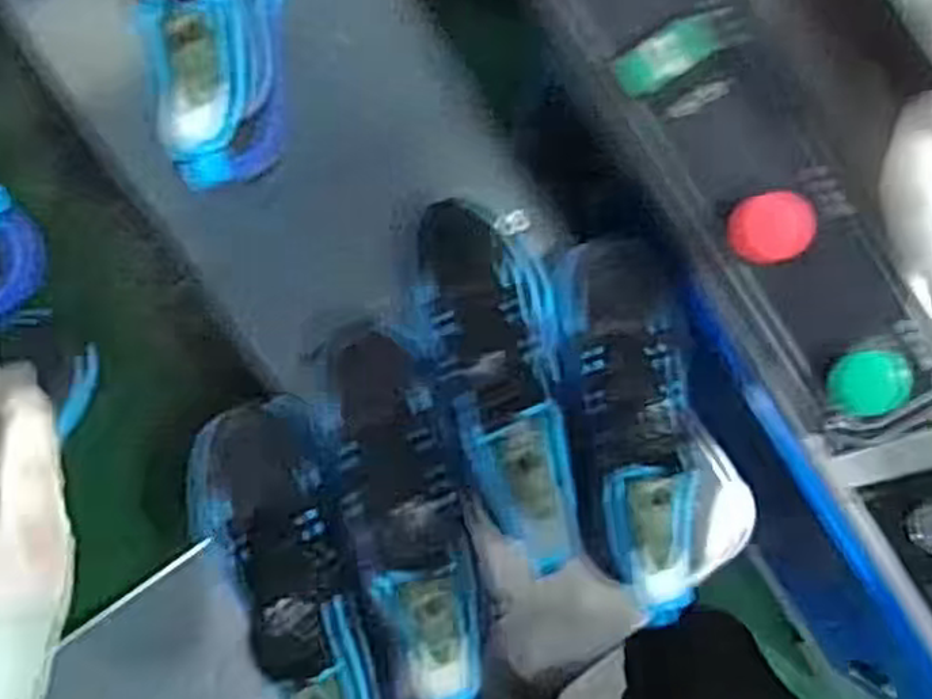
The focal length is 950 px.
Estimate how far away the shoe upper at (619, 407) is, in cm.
64.1
